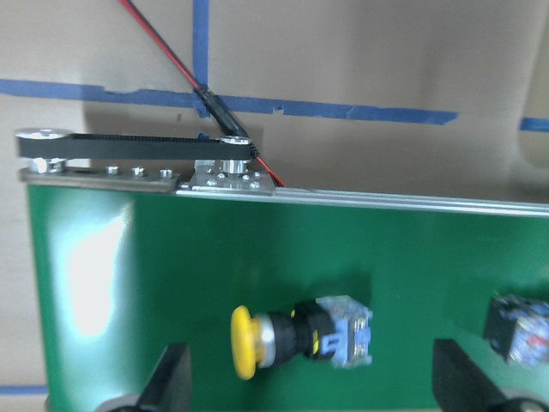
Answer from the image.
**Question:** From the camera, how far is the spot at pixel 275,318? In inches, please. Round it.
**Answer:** Roughly 9 in from the viewpoint.

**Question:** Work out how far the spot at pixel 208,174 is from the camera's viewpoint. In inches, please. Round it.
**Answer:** 9 in or so.

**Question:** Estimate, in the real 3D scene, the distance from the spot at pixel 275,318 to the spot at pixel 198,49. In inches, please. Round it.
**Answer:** Approximately 7 in.

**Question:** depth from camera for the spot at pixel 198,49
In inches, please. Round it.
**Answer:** It's about 10 in away.

